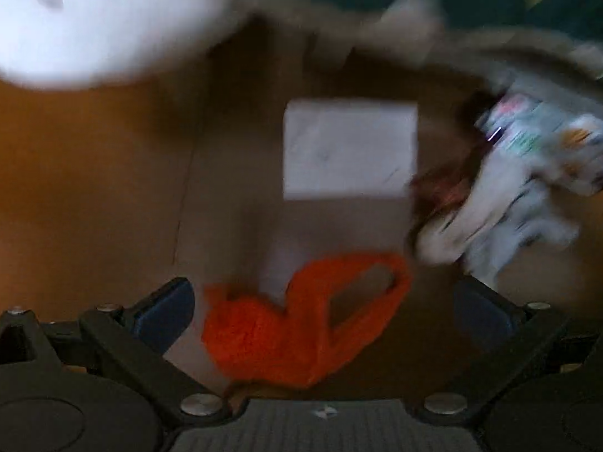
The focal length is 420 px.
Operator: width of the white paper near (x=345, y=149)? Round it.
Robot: Roughly 13 cm.
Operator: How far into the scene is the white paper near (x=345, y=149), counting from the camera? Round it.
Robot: Roughly 39 cm.
